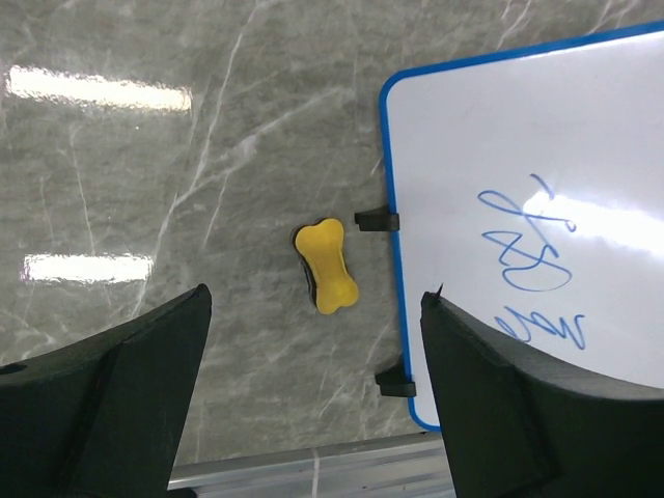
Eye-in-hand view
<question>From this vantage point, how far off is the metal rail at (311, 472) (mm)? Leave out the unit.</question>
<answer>375</answer>
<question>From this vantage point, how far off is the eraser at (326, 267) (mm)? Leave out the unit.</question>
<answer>312</answer>
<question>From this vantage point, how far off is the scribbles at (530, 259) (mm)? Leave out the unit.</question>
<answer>290</answer>
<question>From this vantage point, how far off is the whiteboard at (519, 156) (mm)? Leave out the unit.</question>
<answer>274</answer>
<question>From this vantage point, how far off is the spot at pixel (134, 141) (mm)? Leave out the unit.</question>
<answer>270</answer>
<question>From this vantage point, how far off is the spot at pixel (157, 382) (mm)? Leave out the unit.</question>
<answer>106</answer>
